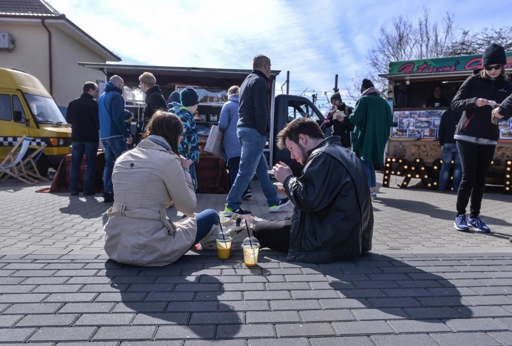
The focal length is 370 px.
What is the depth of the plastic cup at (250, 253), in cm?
307.4
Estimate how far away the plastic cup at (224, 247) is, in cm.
325.0
